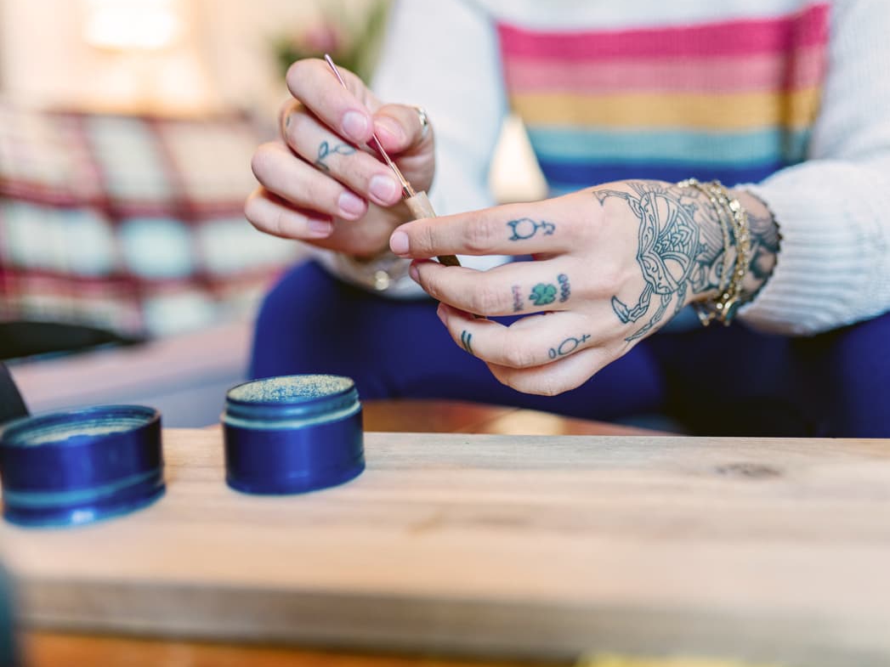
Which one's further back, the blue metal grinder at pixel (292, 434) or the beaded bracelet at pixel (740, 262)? The beaded bracelet.
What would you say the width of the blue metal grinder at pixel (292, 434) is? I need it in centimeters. 5.8cm.
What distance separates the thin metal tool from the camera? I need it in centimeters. 59.1cm.
